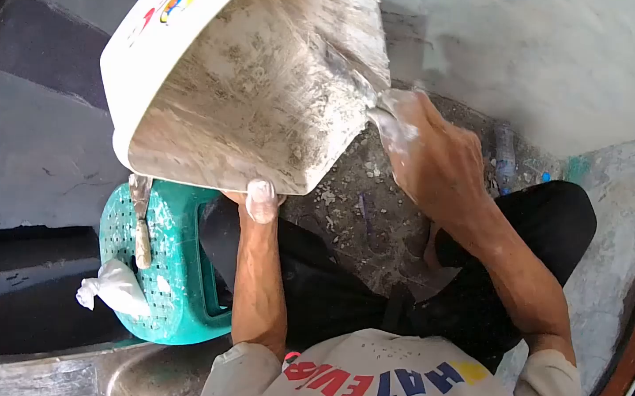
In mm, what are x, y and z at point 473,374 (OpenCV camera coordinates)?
(178, 198, 223)

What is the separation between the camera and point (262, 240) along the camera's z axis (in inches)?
12.65

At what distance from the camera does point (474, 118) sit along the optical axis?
751 millimetres

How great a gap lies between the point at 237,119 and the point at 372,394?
0.36 m

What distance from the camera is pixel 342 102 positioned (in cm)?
30.9

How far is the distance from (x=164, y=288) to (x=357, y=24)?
0.46 meters

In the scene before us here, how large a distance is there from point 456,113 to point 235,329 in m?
0.84

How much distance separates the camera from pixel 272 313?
0.35 metres

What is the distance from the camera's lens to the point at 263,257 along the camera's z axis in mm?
330

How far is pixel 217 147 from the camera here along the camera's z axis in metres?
0.20

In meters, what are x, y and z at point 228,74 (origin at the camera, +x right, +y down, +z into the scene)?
(-0.096, -0.134, 0.262)

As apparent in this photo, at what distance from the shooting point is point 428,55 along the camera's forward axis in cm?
60.3

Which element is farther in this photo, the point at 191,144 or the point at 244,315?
the point at 244,315

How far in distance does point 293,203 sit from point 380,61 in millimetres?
627

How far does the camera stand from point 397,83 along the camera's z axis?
80.7cm

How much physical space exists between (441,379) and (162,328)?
0.45 metres

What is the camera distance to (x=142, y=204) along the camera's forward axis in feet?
1.32

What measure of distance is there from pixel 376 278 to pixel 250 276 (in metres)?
0.54

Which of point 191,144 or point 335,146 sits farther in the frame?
point 335,146

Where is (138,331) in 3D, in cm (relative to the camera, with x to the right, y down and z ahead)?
(-35.7, 25.1, 40.2)
